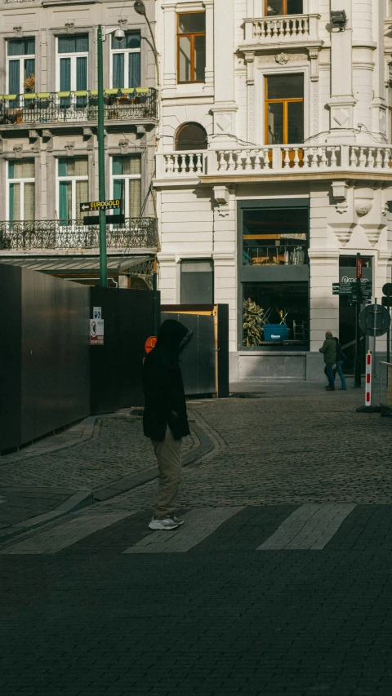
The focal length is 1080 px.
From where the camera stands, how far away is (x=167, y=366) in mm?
9234

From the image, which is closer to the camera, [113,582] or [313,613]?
[313,613]

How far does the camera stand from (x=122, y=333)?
69.0ft

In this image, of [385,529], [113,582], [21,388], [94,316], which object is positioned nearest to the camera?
[113,582]

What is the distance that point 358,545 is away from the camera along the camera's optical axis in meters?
8.12

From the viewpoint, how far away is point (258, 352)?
112 ft

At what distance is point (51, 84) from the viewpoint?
116 ft

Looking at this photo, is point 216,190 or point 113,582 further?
point 216,190

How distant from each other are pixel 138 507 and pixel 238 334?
2376cm

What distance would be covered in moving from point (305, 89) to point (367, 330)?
42.7 feet

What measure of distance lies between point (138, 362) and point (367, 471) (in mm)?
9604

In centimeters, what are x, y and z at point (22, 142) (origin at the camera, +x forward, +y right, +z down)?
(3588, -578, -685)

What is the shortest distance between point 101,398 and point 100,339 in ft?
3.76

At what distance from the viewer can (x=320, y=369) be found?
33281mm

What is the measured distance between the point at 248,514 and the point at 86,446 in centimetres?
601

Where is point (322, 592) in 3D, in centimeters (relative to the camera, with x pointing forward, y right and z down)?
(661, 78, 150)

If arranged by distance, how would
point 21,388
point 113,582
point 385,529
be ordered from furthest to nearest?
point 21,388 > point 385,529 > point 113,582

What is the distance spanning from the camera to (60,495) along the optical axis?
11133 millimetres

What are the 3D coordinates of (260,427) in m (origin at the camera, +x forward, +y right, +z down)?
(19.05, 1.13, 1.41)

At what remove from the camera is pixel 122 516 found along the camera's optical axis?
400 inches

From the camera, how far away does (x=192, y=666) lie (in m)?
5.20

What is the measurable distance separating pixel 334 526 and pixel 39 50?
29.6 m

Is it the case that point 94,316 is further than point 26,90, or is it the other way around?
point 26,90
